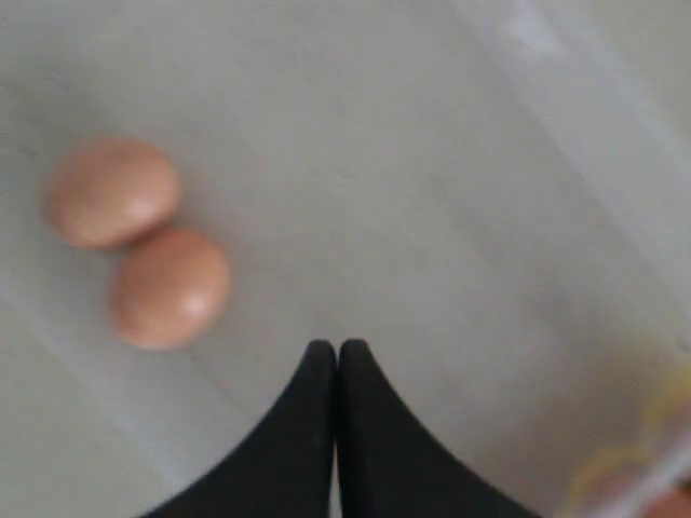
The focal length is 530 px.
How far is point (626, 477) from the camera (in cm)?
27.1
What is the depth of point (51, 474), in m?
0.268
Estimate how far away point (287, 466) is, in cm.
7.1
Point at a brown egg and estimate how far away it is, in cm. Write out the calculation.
Position in the image: (171, 288)
Endpoints: (115, 325), (222, 254)
Apparent span = √((222 − 115)² + (325 − 254)²) = 128 px
Physical span ≈ 5.3 cm
Depth = focal length × physical span ÷ apparent span = 530 × 5.3 ÷ 128 = 21.9 cm
